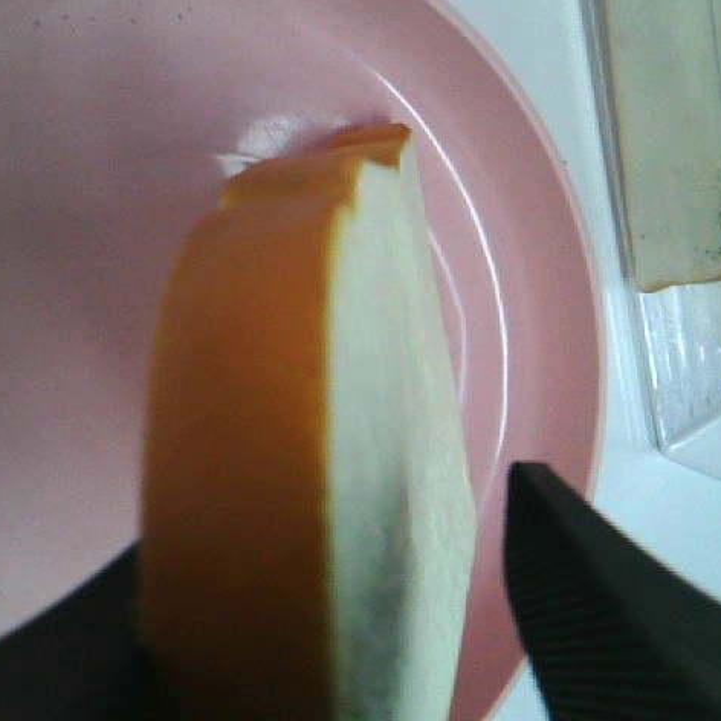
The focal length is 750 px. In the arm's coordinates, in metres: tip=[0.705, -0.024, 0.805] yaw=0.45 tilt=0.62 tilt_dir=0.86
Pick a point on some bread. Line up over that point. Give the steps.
Bread: pixel (309, 526)
Where the gripper would land: (214, 425)
Error right in the picture ≈ -0.036 m, after correcting for the viewing angle (in raw pixels, the point is right of the landing spot)
Error up in the picture ≈ 0.022 m, after correcting for the viewing angle (in raw pixels, the point is below the landing spot)
Picture right, in the arm's axes = (cos(yaw), sin(yaw)) = (cos(0.45), sin(0.45)) = (0.900, 0.435)
Picture up, in the arm's axes = (-sin(yaw), cos(yaw)) = (-0.435, 0.900)
Move = error right · picture right + error up · picture up = -0.036 · (0.900, 0.435) + 0.022 · (-0.435, 0.900) = (-0.042, 0.004) m
Goal = tip + move = (0.705, -0.024) + (-0.042, 0.004) = (0.663, -0.020) m
Length of the move = √((-0.042)² + 0.004²) = 0.042 m
Lined up to begin with (within 0.02 m)? 0.042 ≥ 0.02, so no
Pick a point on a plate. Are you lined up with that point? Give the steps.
Plate: pixel (67, 126)
Where the gripper would land: (214, 425)
Error right in the picture ≈ -0.030 m
Error up in the picture ≈ 0.065 m
Picture right, in the arm's axes = (cos(yaw), sin(yaw)) = (cos(0.45), sin(0.45)) = (0.900, 0.435)
Picture up, in the arm's axes = (-sin(yaw), cos(yaw)) = (-0.435, 0.900)
Move = error right · picture right + error up · picture up = -0.030 · (0.900, 0.435) + 0.065 · (-0.435, 0.900) = (-0.055, 0.045) m
Goal = tip + move = (0.705, -0.024) + (-0.055, 0.045) = (0.650, 0.021) m
Length of the move = √((-0.055)² + 0.045²) = 0.071 m
Lined up (within 0.02 m)? 0.071 ≥ 0.02, so no
